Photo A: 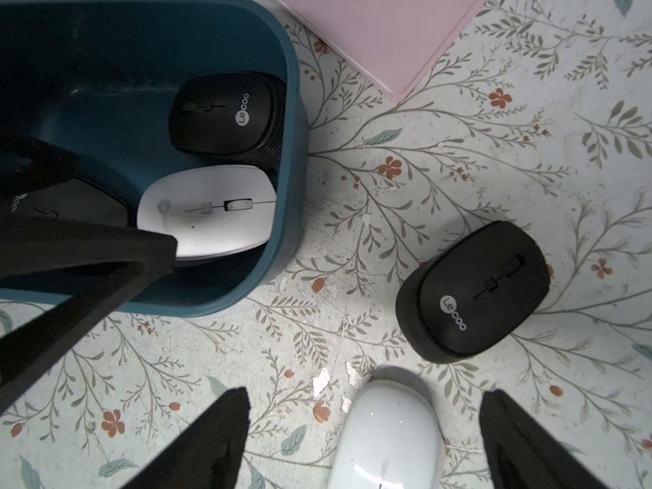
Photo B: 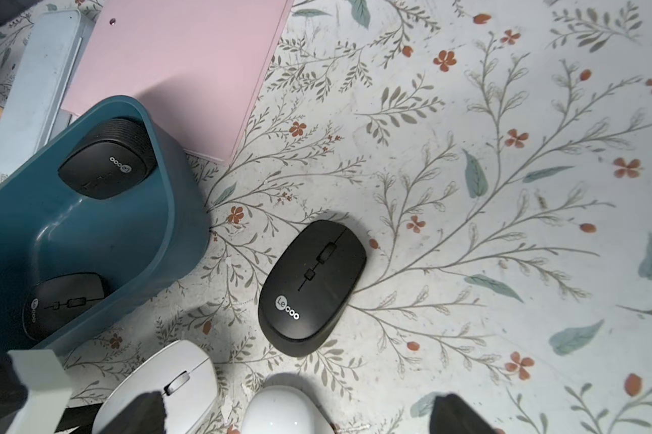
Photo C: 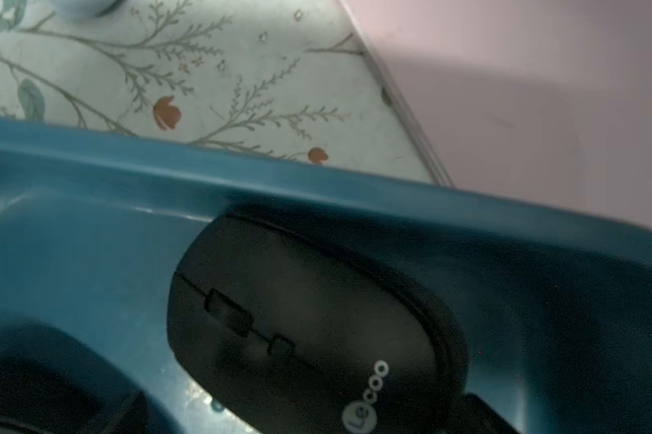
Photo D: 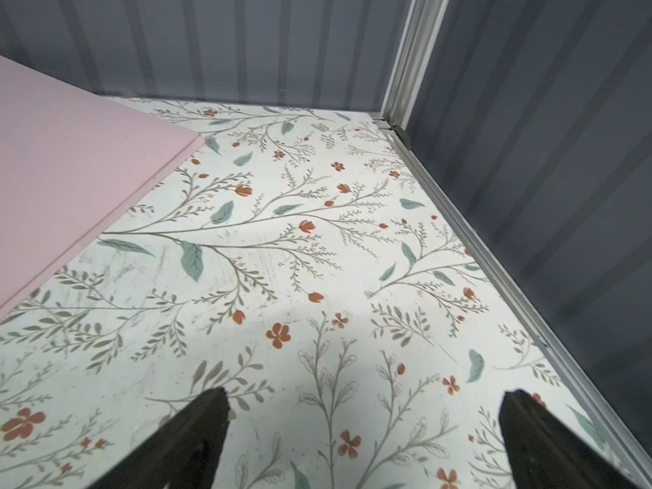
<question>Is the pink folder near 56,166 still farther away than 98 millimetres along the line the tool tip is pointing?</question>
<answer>Yes.</answer>
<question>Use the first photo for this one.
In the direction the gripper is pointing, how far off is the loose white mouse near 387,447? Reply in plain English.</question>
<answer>Depth-wise, along the approach, the loose white mouse near 387,447 lies in front of the fingers by 36 millimetres.</answer>
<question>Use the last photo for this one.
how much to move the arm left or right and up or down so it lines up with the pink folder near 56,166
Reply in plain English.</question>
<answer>Pointing the fingers straight at the pink folder near 56,166 calls for a shift of 263 millimetres left and 32 millimetres up.</answer>
